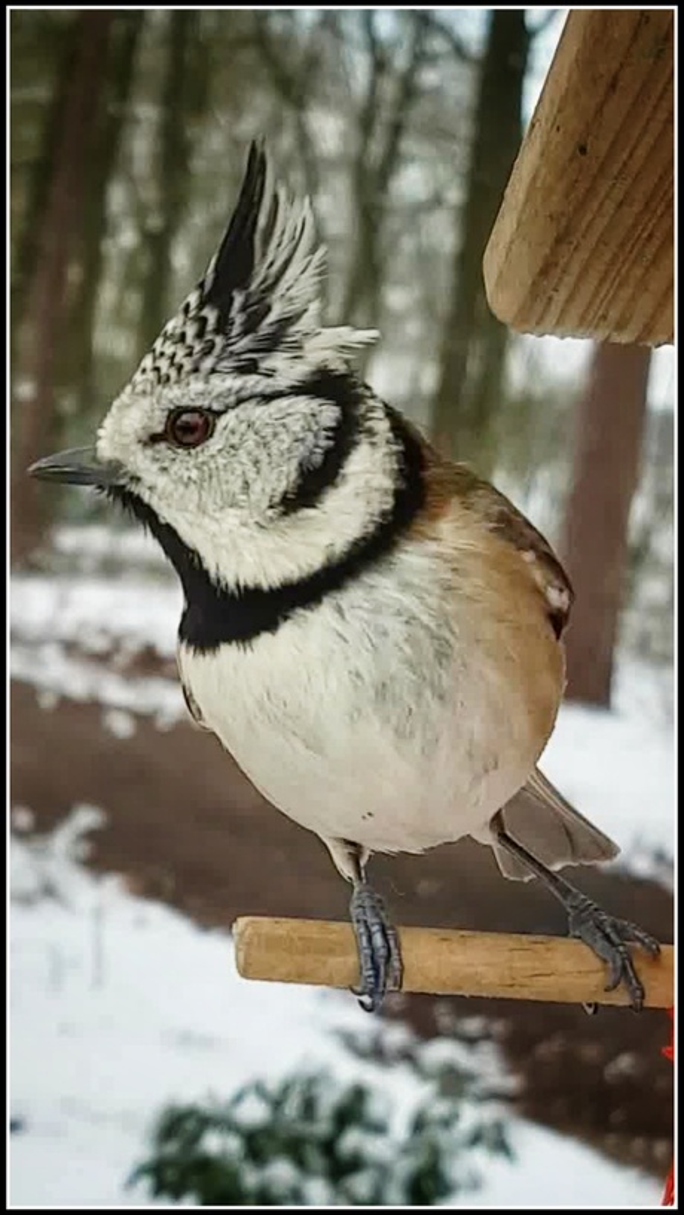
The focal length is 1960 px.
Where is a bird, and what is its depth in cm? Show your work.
Pixel: (344, 588)
Endpoints: (195, 290), (635, 1004)
Span in the image = √((635 - 195)² + (1004 - 290)²) = 839 px
Real span ≈ 8.5 cm
Depth = focal length · real span / span in the image = 1960 · 8.5 / 839 = 19.9 cm
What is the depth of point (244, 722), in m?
0.198
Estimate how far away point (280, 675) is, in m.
0.196
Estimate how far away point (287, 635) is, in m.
0.197
